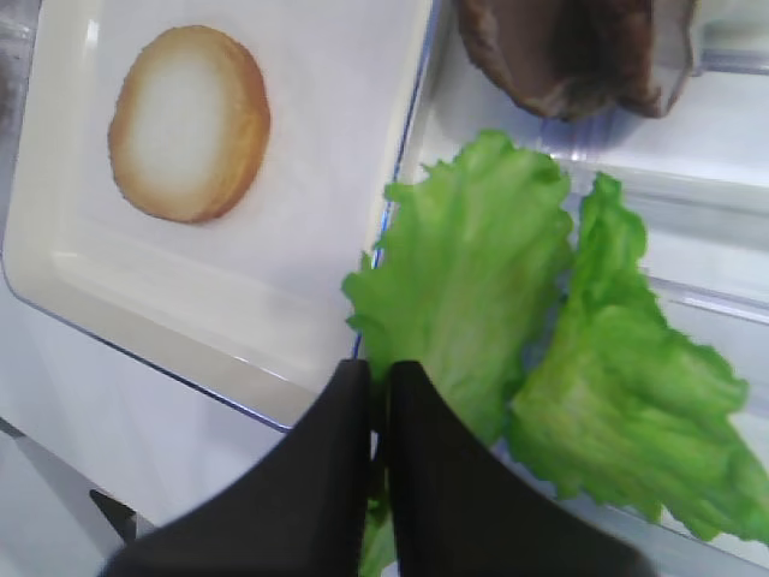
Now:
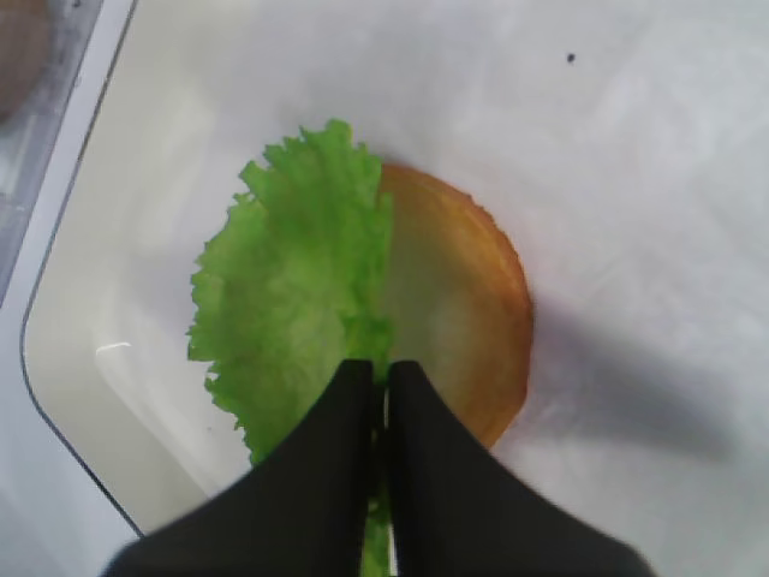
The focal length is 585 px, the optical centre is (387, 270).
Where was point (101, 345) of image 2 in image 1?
[56, 258]
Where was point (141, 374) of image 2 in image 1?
[82, 261]
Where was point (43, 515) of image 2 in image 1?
[39, 419]
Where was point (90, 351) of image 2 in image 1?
[49, 264]
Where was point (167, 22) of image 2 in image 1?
[54, 24]
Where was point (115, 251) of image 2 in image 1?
[53, 185]
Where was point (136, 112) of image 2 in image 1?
[47, 83]
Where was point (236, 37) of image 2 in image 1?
[95, 21]
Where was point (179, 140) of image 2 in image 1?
[77, 95]
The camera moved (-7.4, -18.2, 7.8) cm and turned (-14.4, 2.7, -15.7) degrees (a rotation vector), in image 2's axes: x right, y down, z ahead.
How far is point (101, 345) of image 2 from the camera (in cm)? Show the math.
In image 1: (56, 258)
Lens distortion: small
Corrected for the turn = (56, 258) rotated by (14.4, -2.7, 15.7) degrees = (36, 3)
Shift in y = 3 - 345 = -342 px
Pixels from centre = 3 - 270 = -267 px
Depth = (focal length * move down - pixels from centre * move ahead) / shift = (585 * (-18.2) - (-267) * 7.8) / (-342) = (-10647 - (-2082.6)) / (-342) = -8564.4 / (-342) = 25.0 cm
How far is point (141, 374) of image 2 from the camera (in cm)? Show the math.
In image 1: (82, 261)
Lens distortion: small
Corrected for the turn = (82, 261) rotated by (14.4, -2.7, 15.7) degrees = (64, 15)
Shift in y = 15 - 374 = -359 px
Pixels from centre = 15 - 270 = -255 px
Depth = (focal length * move down - pixels from centre * move ahead) / shift = (585 * (-18.2) - (-255) * 7.8) / (-359) = (-10647 - (-1989)) / (-359) = -8658 / (-359) = 24.1 cm
